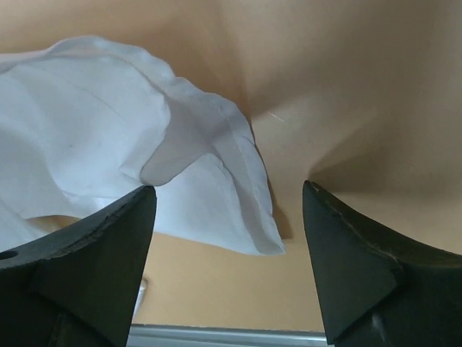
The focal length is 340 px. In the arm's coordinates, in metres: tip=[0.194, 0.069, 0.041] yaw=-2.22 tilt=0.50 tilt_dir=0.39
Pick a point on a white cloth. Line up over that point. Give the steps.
White cloth: pixel (86, 118)
Going straight down, the gripper lands at: (240, 173)
Offset right in the picture ≈ -0.076 m
Offset up in the picture ≈ 0.018 m
Picture right, in the arm's axes = (cos(yaw), sin(yaw)) = (cos(-2.22), sin(-2.22)) = (-0.605, -0.797)
Picture up, in the arm's axes = (-sin(yaw), cos(yaw)) = (0.797, -0.605)
Move = offset right × picture right + offset up × picture up = -0.076 × (-0.605, -0.797) + 0.018 × (0.797, -0.605) = (0.060, 0.050) m
Goal = tip + move = (0.194, 0.069) + (0.060, 0.050) = (0.254, 0.119) m
Distance to move = √(0.060² + 0.050²) = 0.078 m
Lined up already (within 0.02 m)? 0.078 ≥ 0.02, so no
